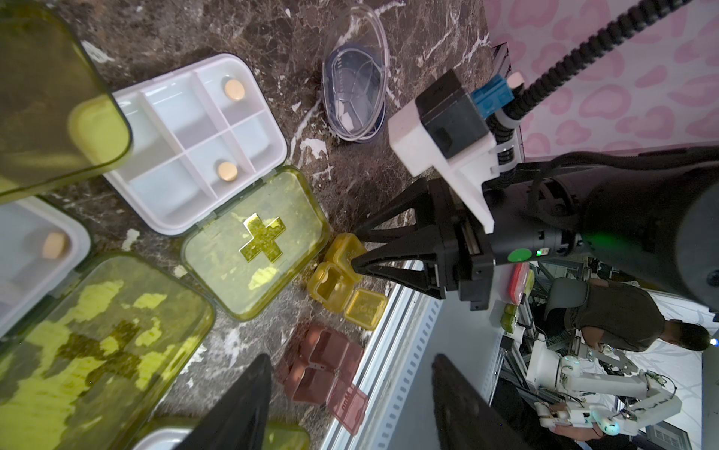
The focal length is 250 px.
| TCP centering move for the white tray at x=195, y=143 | Left by 8.5 cm / up by 6.3 cm. |
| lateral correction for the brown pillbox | Left. |
